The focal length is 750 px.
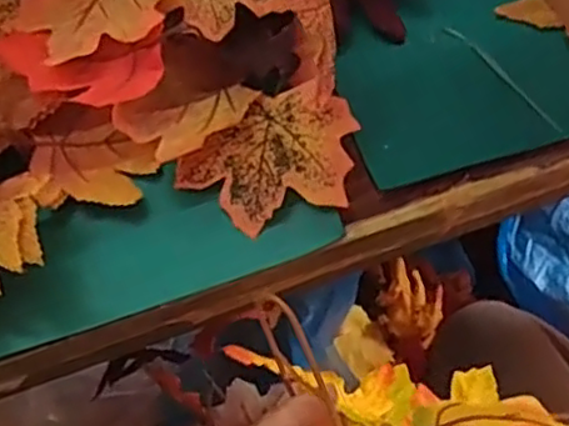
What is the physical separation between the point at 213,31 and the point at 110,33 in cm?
5.3

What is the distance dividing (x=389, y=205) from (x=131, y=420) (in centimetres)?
58.6

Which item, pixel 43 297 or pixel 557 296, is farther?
pixel 557 296

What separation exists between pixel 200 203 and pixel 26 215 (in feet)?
0.290

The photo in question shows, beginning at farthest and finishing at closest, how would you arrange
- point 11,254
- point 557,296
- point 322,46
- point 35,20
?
point 557,296
point 35,20
point 322,46
point 11,254

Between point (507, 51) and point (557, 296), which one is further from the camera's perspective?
point (557, 296)

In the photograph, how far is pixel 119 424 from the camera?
2.838 ft

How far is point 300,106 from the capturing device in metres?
0.392

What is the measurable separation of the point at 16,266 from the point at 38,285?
0.061 m

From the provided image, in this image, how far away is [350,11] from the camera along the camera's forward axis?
0.432m

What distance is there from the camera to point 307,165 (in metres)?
0.377

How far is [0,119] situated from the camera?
0.400 metres

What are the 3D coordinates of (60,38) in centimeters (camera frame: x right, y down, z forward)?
(-11.8, -9.2, 39.7)

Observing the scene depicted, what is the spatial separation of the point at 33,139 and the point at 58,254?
62mm

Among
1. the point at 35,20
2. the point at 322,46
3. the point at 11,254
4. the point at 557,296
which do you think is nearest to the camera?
the point at 11,254

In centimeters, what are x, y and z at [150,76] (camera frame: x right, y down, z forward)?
(-6.9, -7.0, 38.7)

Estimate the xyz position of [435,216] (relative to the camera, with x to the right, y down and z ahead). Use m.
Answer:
(0.078, 0.002, 0.387)

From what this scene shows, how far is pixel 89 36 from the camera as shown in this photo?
0.392 metres

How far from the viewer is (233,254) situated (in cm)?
37.9

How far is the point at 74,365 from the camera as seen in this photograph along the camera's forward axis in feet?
1.277

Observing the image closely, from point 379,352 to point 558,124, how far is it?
0.418 meters

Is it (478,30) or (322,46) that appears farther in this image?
(478,30)

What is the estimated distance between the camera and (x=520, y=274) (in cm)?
77.9
